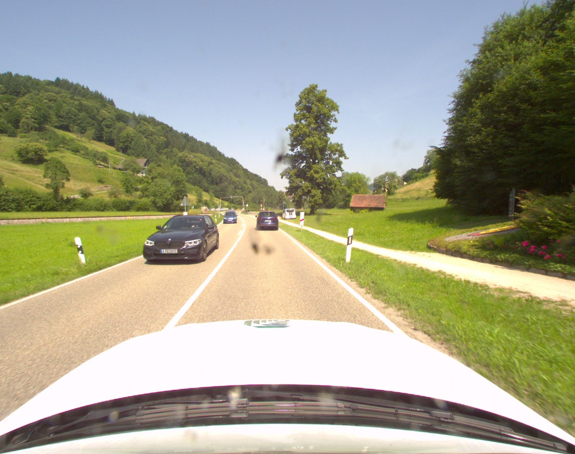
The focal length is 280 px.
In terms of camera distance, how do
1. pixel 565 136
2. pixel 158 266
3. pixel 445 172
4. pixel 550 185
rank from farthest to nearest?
pixel 445 172 → pixel 550 185 → pixel 565 136 → pixel 158 266

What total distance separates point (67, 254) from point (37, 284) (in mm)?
9195

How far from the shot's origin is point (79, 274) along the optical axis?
22.2ft

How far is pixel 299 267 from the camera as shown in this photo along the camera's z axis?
7984mm

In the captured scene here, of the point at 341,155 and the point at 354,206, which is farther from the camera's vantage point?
the point at 341,155

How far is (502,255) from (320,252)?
17.0 feet

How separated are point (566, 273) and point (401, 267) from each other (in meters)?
3.20

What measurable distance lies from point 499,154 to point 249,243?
591 inches

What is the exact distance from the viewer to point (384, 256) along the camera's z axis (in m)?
9.93

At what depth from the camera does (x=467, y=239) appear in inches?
441

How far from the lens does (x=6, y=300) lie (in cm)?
464

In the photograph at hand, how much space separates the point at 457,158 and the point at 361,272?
17218mm

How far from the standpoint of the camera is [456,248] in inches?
417

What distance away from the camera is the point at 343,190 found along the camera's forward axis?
65.1 m

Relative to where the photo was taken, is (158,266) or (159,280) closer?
(159,280)

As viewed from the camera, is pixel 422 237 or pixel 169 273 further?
pixel 422 237

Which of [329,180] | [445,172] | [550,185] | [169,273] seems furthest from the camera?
[329,180]

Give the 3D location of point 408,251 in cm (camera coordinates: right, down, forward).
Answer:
(478, 94, 1190)

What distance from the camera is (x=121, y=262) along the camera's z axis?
339 inches

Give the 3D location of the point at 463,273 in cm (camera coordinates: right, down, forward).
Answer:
(409, 107, 711)

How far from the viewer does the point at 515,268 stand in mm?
7899

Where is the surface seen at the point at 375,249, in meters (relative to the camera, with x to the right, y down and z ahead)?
(3.69, 0.93, 12.53)

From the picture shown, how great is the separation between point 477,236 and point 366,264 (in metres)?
6.58
